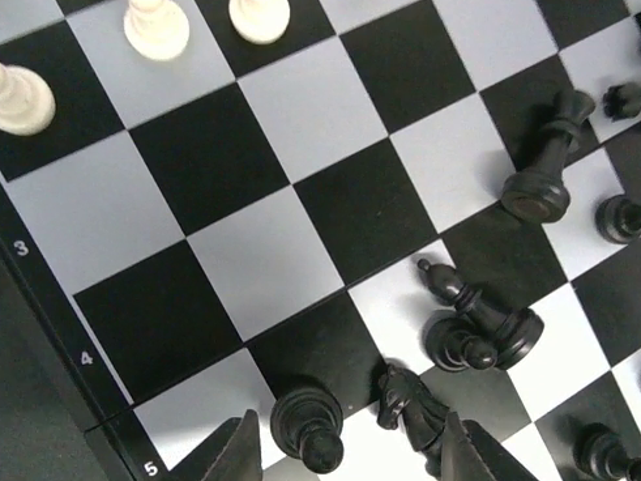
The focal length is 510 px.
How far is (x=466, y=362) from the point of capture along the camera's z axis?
12.9cm

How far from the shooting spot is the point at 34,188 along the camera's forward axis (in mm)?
132

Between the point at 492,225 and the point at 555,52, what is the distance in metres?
0.059

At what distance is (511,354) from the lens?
130mm

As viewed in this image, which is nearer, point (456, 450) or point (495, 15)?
point (456, 450)

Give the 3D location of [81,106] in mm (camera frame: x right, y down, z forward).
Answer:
(-61, -34, 135)

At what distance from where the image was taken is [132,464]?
0.430ft

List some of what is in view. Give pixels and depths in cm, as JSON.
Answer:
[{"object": "standing black pawn", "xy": [308, 425], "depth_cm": 12.4}, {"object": "black knight", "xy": [410, 412], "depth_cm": 13.4}]

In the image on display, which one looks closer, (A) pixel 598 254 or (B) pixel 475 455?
(B) pixel 475 455

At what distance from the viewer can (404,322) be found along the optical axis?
5.68 inches

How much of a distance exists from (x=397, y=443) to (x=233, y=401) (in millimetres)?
48

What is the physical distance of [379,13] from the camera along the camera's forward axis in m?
0.149

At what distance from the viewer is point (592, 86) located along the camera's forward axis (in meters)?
0.159

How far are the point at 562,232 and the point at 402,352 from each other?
6.3cm

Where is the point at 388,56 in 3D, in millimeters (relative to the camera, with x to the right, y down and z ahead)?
(20, -53, 149)

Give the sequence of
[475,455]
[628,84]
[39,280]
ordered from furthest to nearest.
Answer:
[628,84], [39,280], [475,455]

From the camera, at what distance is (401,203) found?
0.480ft

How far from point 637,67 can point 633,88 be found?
0.72 inches
